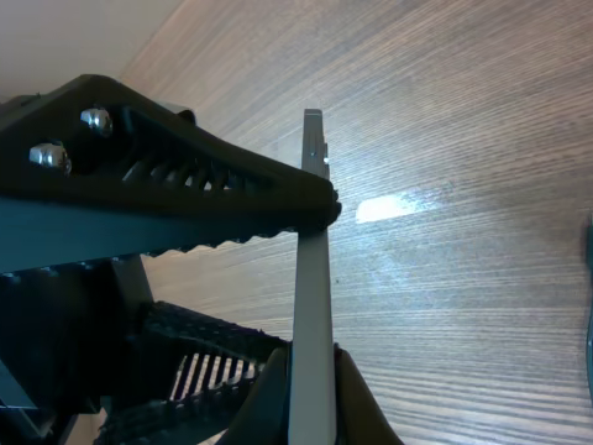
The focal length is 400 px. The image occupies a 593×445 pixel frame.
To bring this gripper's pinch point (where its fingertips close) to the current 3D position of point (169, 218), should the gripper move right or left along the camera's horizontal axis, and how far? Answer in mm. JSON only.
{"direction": "left", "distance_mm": 30}

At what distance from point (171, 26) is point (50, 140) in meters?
0.627

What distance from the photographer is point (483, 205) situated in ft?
0.879

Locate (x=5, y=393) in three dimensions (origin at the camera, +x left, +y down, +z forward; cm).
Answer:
(7.3, 4.3, 10.2)

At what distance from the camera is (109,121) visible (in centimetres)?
10.7

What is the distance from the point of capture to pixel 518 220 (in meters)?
0.252

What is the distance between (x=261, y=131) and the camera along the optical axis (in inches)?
17.82

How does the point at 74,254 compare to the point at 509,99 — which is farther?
the point at 509,99

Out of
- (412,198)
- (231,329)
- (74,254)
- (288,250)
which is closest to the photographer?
(74,254)

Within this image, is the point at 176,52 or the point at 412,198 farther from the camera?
the point at 176,52

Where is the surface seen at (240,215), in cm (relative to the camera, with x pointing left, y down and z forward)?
(1.2, -0.2, 9.0)

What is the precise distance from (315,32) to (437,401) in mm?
347

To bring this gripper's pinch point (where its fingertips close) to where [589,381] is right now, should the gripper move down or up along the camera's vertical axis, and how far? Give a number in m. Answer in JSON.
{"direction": "down", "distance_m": 0.056}

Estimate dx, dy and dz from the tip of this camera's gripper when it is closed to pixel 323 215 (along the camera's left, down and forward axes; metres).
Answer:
(-0.003, -0.036, 0.003)

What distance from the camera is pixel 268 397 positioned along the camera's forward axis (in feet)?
0.225

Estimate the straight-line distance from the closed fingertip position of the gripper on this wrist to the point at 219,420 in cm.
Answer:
6.0

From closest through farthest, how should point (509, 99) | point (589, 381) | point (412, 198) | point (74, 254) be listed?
1. point (74, 254)
2. point (589, 381)
3. point (509, 99)
4. point (412, 198)

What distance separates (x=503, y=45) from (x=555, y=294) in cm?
16.7

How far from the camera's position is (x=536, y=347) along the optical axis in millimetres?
241

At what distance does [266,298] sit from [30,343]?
0.333m

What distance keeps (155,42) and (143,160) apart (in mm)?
658

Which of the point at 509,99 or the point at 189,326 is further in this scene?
the point at 509,99

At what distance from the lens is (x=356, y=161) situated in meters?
0.351

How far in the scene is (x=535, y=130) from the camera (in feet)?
0.808

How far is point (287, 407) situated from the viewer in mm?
69

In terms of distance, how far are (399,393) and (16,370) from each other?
10.87 inches

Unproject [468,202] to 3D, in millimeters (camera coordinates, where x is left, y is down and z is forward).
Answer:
(-121, -14, 276)
